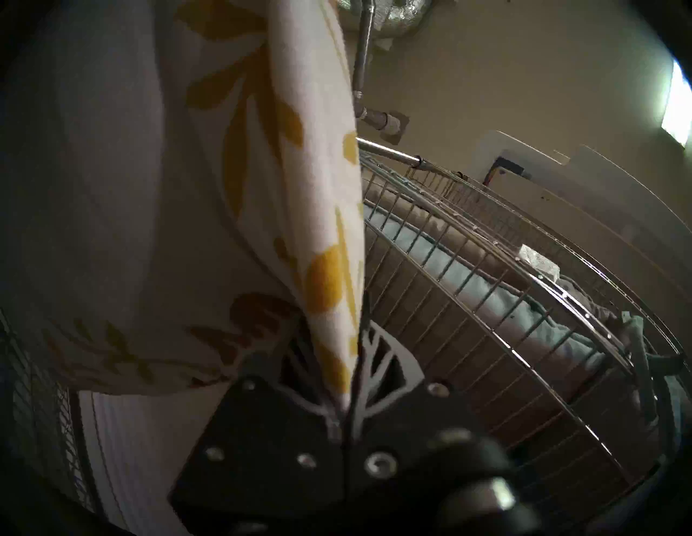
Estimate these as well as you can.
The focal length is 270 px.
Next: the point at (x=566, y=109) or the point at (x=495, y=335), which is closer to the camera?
point at (x=495, y=335)
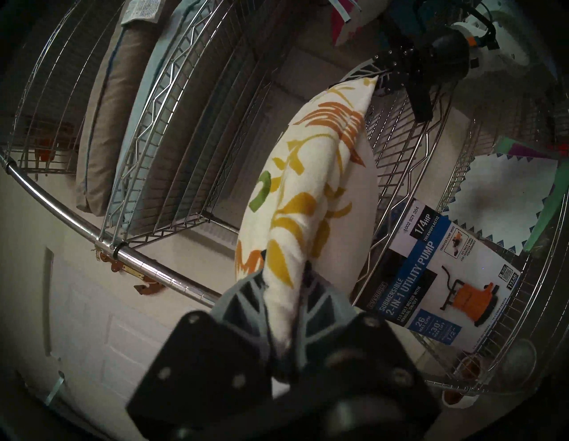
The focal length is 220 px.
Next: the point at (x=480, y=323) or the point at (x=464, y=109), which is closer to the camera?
point at (x=480, y=323)
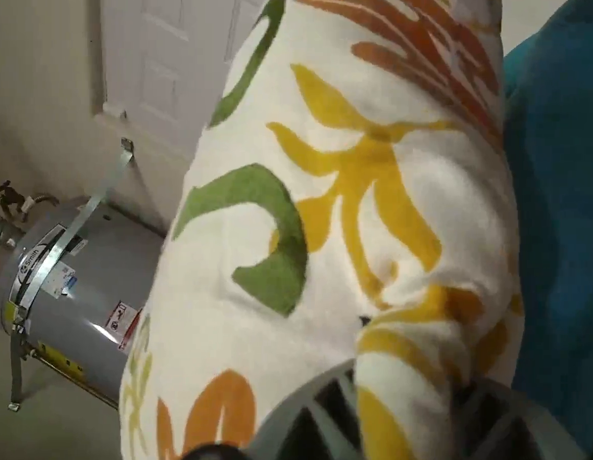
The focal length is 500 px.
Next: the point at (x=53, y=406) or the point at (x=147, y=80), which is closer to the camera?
point at (x=147, y=80)
